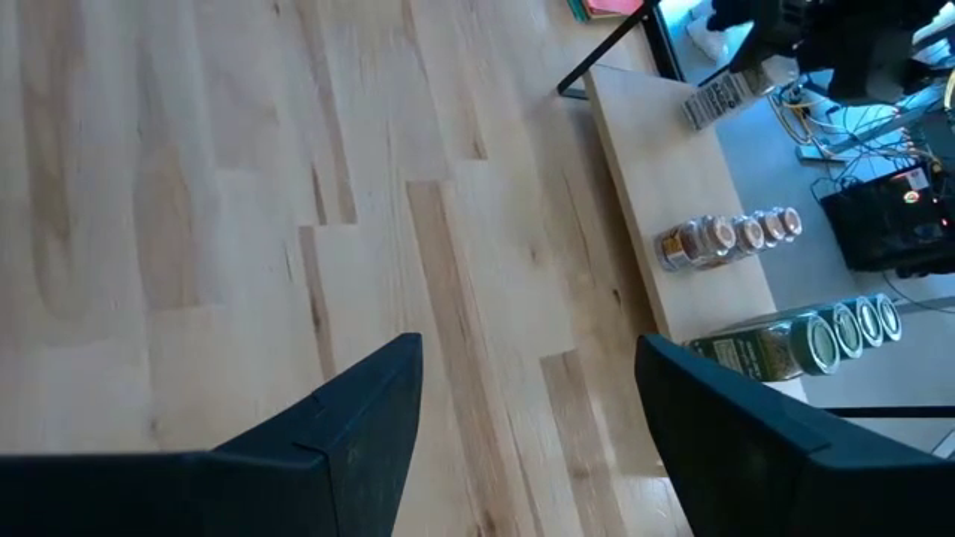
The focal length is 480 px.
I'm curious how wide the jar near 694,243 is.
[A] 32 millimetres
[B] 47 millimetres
[B] 47 millimetres
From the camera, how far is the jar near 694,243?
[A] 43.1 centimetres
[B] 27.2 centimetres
[A] 43.1 centimetres
